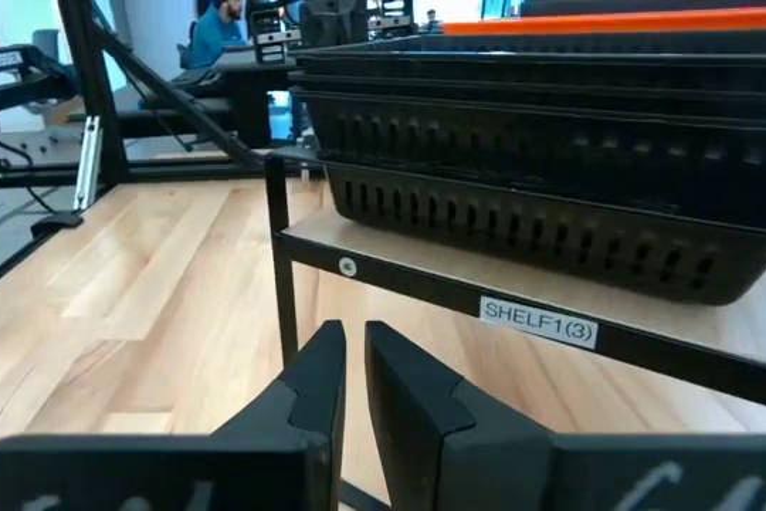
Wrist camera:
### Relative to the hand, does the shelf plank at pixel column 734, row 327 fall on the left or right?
Right

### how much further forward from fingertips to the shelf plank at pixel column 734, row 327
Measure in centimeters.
1.5 cm

